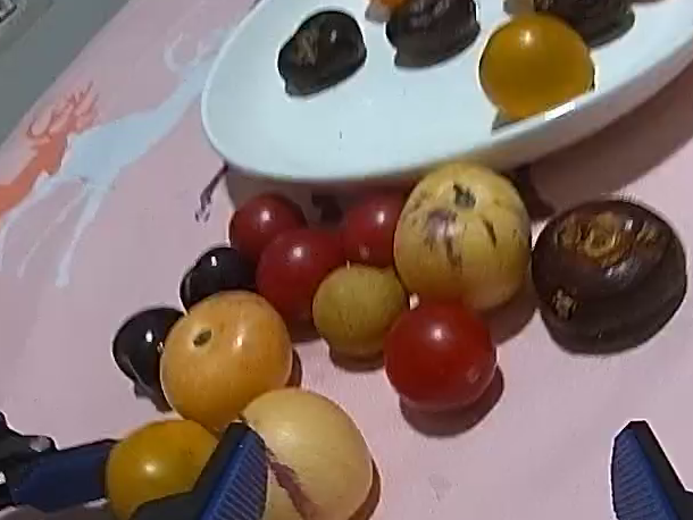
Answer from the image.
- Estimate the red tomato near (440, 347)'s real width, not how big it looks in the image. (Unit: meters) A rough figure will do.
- 0.03m.
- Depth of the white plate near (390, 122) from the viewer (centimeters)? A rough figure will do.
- 28cm.
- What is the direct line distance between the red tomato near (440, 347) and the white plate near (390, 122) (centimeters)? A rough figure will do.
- 14cm.
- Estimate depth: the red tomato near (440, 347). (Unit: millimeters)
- 174mm.
